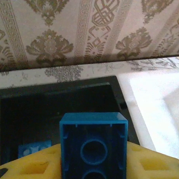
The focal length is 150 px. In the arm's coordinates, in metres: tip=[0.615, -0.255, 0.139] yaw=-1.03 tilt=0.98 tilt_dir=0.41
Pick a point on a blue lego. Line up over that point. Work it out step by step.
Blue lego: at (93, 147)
Going straight down, the gripper lands at: (93, 150)
Gap right in the picture ≈ -0.002 m
Gap up in the picture ≈ 0.000 m
Picture right, in the arm's axes = (cos(yaw), sin(yaw)) = (cos(-1.03), sin(-1.03)) = (0.515, -0.857)
Picture up, in the arm's axes = (-sin(yaw), cos(yaw)) = (0.857, 0.515)
Move = gap right × picture right + gap up × picture up = -0.002 × (0.515, -0.857) + 0.000 × (0.857, 0.515) = (-0.001, 0.002) m
New position = tip + move = (0.615, -0.255) + (-0.001, 0.002) = (0.614, -0.253) m
Distance to move = √((-0.001)² + 0.002²) = 0.002 m
Lined up before the move (within 0.02 m)? 0.002 < 0.02, so yes
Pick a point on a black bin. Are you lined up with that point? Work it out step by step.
Black bin: at (11, 114)
Going straight down, the gripper lands at: (93, 150)
Gap right in the picture ≈ -0.069 m
Gap up in the picture ≈ 0.039 m
Picture right, in the arm's axes = (cos(yaw), sin(yaw)) = (cos(-1.03), sin(-1.03)) = (0.515, -0.857)
Picture up, in the arm's axes = (-sin(yaw), cos(yaw)) = (0.857, 0.515)
Move = gap right × picture right + gap up × picture up = -0.069 × (0.515, -0.857) + 0.039 × (0.857, 0.515) = (-0.002, 0.079) m
New position = tip + move = (0.615, -0.255) + (-0.002, 0.079) = (0.613, -0.176) m
Distance to move = √((-0.002)² + 0.079²) = 0.079 m
Lined up (within 0.02 m)? 0.079 ≥ 0.02, so no
